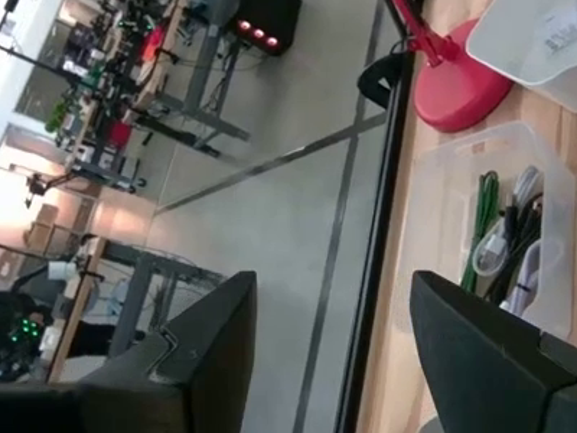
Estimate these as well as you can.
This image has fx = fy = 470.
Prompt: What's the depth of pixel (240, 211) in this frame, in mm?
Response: It's roughly 3444 mm from the lens.

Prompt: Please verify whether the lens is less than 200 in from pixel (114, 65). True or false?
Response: True

